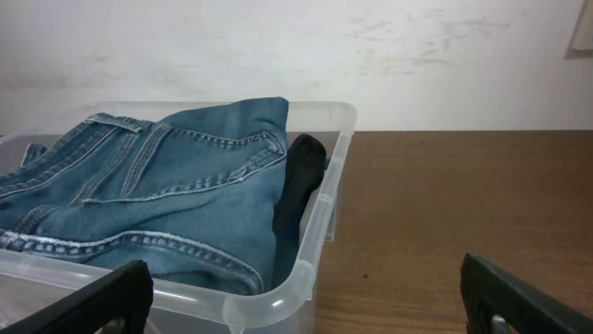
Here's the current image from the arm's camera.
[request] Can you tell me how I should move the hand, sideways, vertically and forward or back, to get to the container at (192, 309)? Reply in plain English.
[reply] To get to the container at (192, 309): 4.5 cm to the left, 4.2 cm down and 2.2 cm forward.
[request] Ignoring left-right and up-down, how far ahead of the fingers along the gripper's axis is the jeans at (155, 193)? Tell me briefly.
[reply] That'd be 12.8 cm.
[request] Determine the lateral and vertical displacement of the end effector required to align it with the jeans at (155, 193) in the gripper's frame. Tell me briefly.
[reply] Shift 10.7 cm to the left and 4.4 cm down.
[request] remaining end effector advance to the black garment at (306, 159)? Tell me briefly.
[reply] Still 18.4 cm.
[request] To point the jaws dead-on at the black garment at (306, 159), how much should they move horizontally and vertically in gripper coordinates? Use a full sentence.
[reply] It's 1.0 cm to the right and 3.9 cm down in the gripper's frame.
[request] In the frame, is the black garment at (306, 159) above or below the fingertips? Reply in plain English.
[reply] The black garment at (306, 159) appears above the fingertips in the frame.
